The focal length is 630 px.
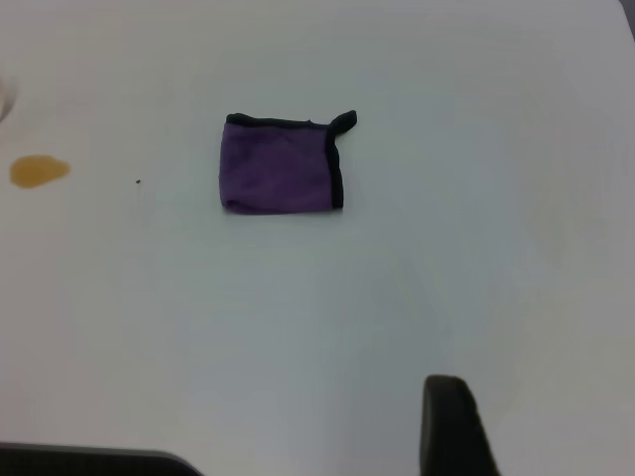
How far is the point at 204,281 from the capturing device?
535 millimetres

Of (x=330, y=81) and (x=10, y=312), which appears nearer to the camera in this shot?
(x=10, y=312)

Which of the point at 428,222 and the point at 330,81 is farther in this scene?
the point at 330,81

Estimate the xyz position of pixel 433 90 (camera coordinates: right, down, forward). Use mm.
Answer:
(122, -155, 669)

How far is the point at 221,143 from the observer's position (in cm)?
61.8

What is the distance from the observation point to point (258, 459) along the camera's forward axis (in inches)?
17.93

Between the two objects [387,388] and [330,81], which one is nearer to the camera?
[387,388]

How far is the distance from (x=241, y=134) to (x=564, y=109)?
0.334 meters

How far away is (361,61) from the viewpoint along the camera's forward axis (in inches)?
27.19

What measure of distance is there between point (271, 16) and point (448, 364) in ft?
1.471

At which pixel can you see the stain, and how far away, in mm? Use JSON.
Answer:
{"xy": [37, 172], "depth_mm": 593}

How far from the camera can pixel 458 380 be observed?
1.615ft

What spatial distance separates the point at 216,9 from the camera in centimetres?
72.8

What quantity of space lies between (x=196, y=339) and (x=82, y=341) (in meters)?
0.089

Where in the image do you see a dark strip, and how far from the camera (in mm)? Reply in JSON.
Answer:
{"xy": [84, 471], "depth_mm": 447}

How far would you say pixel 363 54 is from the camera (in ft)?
2.286

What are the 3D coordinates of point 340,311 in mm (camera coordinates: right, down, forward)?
(19, 61, 523)

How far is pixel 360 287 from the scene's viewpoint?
1.757ft

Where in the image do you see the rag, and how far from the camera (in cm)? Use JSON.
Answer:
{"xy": [282, 164], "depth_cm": 59.2}

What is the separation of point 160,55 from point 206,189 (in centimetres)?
19.1
